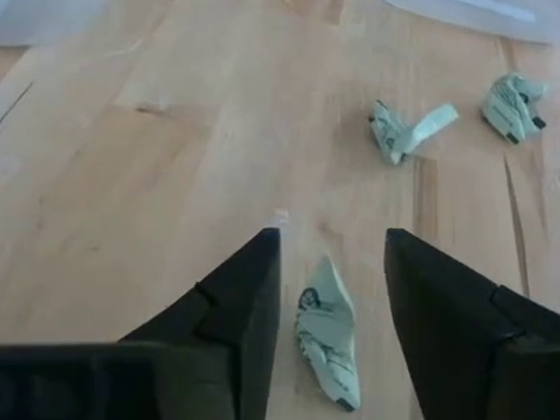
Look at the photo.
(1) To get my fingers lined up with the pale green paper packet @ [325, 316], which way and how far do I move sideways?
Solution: Close to 0.002 meters to the left.
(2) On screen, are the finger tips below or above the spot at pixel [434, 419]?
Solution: The finger tips appear above the spot at pixel [434, 419] in the picture.
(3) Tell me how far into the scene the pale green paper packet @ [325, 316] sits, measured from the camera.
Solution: It's about 0.141 meters away.
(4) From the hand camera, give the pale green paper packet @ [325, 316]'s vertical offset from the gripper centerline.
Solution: I'd say 0.035 meters down.
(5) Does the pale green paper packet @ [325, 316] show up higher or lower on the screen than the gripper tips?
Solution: In the 2D image, the pale green paper packet @ [325, 316] appears lower than the gripper tips.
